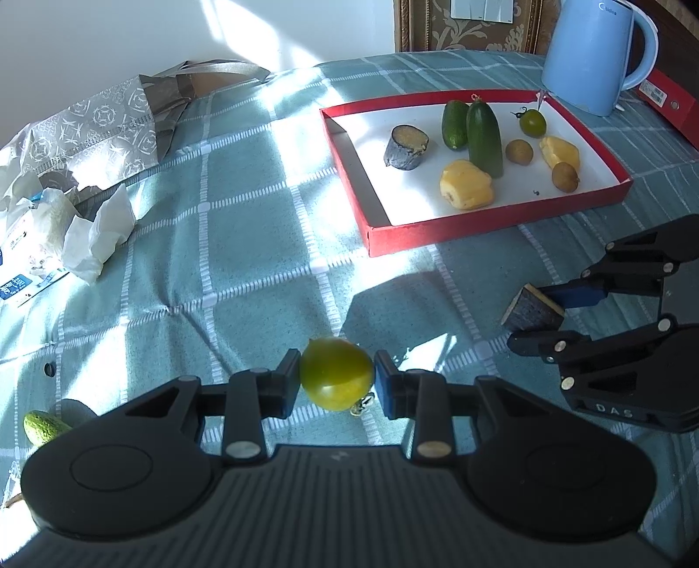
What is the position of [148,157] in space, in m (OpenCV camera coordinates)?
(-0.222, -0.140, 0.317)

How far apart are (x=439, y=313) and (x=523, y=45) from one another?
2.596 feet

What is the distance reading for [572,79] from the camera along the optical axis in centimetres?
35.3

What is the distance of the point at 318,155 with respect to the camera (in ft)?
1.051

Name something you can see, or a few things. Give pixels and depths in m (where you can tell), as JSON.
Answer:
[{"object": "small cucumber", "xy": [44, 426]}, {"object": "checked teal tablecloth", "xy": [245, 245], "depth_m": 0.266}, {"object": "red tray", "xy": [494, 223], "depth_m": 0.240}, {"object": "green tomato", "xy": [337, 374], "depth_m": 0.134}]

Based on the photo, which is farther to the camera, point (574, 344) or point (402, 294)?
point (402, 294)

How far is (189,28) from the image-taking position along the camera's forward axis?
45.1 centimetres

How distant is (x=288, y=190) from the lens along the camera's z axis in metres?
0.297

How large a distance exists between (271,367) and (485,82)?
499 mm

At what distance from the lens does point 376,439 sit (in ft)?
0.585

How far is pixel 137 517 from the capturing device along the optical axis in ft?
0.117

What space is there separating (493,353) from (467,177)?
0.474 ft

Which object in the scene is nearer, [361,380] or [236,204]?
[361,380]

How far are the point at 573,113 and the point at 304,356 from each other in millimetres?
537

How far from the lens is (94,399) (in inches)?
7.87

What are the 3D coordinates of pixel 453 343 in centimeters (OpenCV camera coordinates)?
(7.7, 4.4, 20.7)

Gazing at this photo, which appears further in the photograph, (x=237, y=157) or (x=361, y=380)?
(x=237, y=157)

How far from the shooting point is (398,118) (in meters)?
0.338
